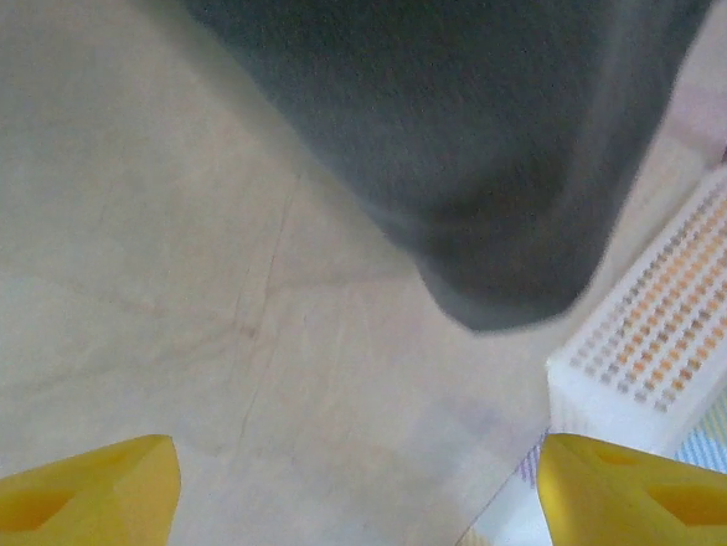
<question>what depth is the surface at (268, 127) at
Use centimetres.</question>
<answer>13.7 centimetres</answer>
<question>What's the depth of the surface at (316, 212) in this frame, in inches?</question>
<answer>6.5 inches</answer>
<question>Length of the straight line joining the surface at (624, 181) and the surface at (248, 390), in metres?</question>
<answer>0.159 metres</answer>
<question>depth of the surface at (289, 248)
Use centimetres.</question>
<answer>16.5 centimetres</answer>
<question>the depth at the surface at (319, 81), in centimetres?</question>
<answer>10.1 centimetres</answer>
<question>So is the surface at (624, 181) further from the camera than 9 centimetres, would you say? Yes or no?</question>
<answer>Yes</answer>
